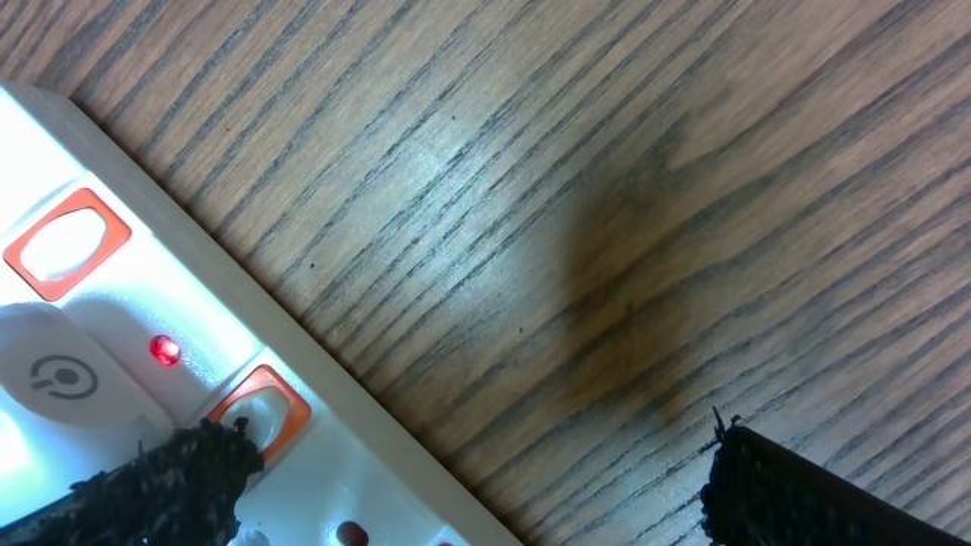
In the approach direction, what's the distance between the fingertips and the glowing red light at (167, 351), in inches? 0.5
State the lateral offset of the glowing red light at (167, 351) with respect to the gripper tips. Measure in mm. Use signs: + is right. -65
